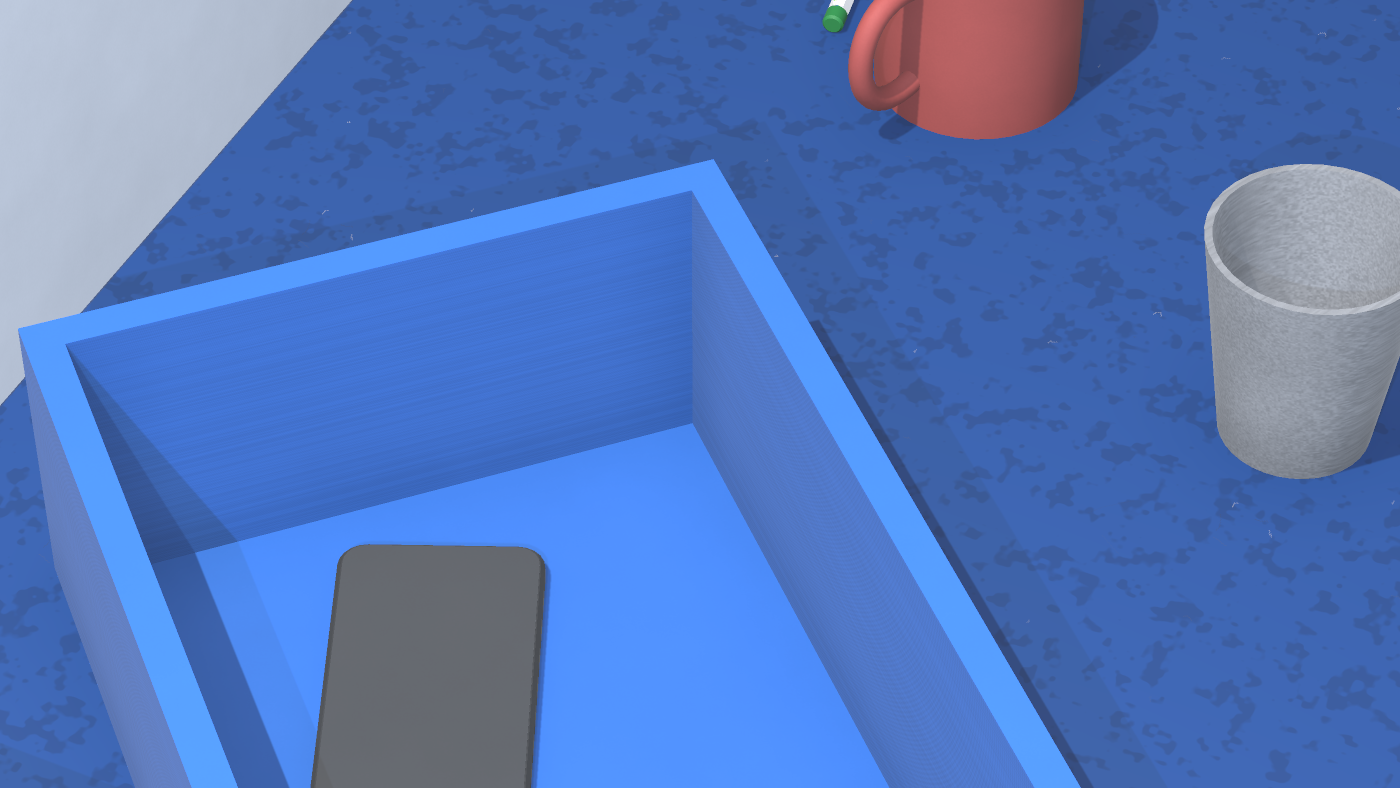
the mug at 968,63 distance from viewpoint: 1.69 m
direct distance the spot at pixel 483,544–the mug at 968,63: 0.31 m
distance between the cup at 1296,358 and the spot at pixel 638,262: 0.24 m
the cup at 1296,358 camera range: 1.52 m
the spot at pixel 195,380 z distance from camera: 1.48 m
the spot at pixel 483,544 z-depth: 1.54 m
viewer distance to the spot at pixel 171,335: 1.46 m
